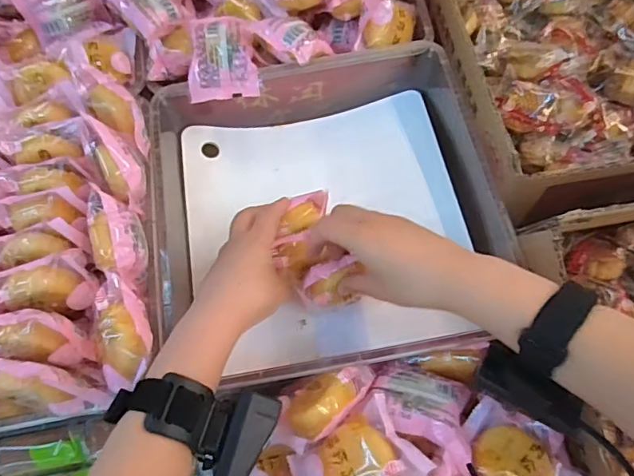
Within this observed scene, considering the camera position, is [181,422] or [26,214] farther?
[26,214]

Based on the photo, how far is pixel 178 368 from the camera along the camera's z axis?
32.0 cm

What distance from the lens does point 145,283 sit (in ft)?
1.39

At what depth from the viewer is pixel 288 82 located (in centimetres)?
53.4

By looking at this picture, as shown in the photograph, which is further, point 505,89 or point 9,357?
point 505,89

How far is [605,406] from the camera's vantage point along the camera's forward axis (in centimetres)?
31.2

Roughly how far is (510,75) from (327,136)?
19.8 cm

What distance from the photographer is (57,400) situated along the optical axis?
35.7 cm

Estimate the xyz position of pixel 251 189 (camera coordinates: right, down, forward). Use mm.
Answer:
(-69, -51, 537)

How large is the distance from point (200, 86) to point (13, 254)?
229 millimetres

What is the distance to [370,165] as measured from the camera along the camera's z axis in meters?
0.54

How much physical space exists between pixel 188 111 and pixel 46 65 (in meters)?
0.15

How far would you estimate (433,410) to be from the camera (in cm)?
38.0

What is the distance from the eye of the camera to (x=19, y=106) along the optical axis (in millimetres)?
455

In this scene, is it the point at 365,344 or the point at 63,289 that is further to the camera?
the point at 365,344

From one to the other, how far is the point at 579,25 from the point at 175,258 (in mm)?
504

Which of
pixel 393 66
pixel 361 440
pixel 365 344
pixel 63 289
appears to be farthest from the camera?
pixel 393 66

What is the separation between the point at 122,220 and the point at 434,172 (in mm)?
298

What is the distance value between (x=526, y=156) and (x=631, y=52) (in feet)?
0.56

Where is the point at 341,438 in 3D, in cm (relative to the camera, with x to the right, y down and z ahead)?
(1.7, 13.9, 35.5)

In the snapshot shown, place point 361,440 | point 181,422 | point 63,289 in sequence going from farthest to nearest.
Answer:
point 63,289 > point 361,440 > point 181,422

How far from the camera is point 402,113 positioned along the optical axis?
543mm

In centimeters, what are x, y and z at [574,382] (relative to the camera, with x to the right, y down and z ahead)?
(16.0, 9.0, 32.1)
